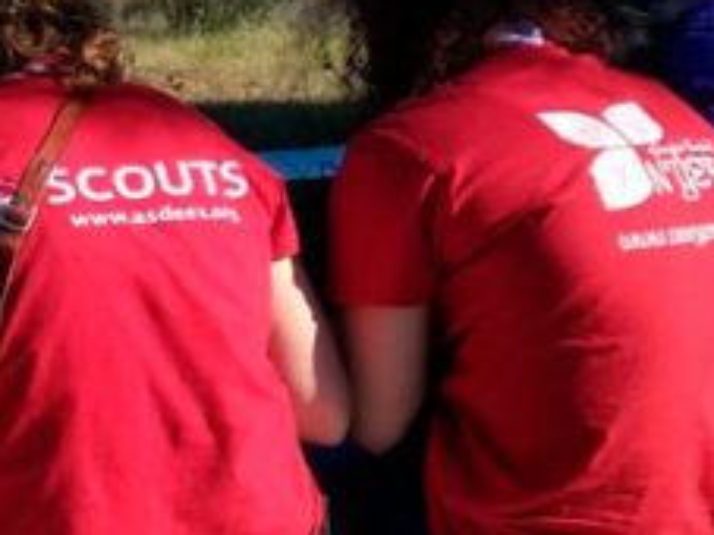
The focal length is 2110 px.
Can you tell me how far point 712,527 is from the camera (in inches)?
118

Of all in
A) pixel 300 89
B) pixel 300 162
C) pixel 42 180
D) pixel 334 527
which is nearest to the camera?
pixel 42 180

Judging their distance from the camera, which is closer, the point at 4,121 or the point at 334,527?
the point at 4,121

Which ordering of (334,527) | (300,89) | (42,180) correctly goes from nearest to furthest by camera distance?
(42,180) → (334,527) → (300,89)

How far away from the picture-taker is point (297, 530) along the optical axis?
2867 mm

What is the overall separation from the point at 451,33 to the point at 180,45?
9817 millimetres

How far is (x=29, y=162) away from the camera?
8.21 ft

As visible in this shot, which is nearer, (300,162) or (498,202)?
(498,202)

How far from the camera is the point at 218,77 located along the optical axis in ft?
34.7

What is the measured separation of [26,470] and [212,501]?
0.81 feet

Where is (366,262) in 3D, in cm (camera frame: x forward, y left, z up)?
(278, -1, 1)

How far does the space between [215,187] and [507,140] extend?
0.40 metres

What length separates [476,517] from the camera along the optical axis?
117 inches

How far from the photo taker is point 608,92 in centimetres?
288

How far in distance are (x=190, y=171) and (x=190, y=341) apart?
0.69ft

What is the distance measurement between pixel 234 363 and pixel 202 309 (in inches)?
3.7

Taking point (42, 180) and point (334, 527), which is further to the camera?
point (334, 527)

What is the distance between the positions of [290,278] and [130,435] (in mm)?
328

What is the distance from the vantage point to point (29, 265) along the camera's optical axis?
2.48 m

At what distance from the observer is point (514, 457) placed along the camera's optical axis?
290 centimetres

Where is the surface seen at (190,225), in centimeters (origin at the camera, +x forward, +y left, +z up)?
(257, 20, 5)

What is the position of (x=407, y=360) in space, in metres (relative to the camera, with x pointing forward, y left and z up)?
(2.87, -0.07, -0.12)

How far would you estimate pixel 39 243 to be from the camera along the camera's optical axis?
2479 mm
